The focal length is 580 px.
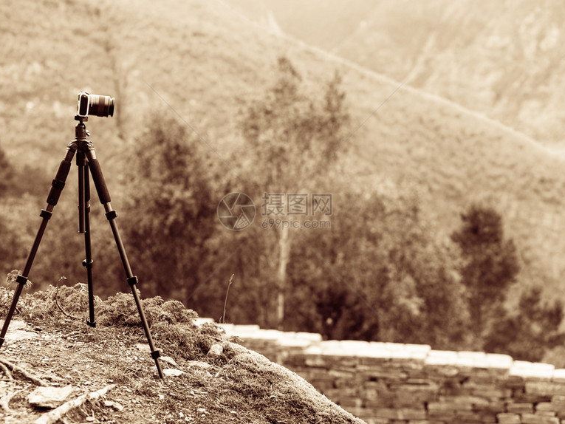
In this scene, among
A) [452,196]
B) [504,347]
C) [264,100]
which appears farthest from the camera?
[452,196]

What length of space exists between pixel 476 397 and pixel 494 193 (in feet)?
90.1

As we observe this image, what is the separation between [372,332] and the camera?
70.1 feet

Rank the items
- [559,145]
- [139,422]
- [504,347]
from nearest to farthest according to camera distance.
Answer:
[139,422] < [504,347] < [559,145]

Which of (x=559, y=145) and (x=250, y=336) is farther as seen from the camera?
(x=559, y=145)

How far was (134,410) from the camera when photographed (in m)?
3.95

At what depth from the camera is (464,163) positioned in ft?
118

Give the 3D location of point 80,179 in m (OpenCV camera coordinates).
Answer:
(-1.58, -0.25, 4.55)

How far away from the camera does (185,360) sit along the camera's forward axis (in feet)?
16.0

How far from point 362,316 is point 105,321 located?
1710 centimetres

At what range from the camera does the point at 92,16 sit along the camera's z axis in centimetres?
4237

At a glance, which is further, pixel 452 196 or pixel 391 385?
pixel 452 196

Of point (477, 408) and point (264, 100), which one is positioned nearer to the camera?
point (477, 408)

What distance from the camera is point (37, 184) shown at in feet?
95.0

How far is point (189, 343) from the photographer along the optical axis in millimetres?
5041

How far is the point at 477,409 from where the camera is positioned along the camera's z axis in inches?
345

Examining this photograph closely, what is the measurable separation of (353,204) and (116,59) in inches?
904

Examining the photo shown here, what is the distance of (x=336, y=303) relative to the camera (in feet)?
71.3

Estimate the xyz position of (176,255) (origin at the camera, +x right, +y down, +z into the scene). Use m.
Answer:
(-4.06, 1.65, 22.25)

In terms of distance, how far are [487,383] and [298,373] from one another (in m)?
2.85

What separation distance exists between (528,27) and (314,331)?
67.5 m

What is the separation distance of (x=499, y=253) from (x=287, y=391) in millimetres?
25593

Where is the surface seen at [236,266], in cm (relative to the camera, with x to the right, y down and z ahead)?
(-182, 216, 2318)
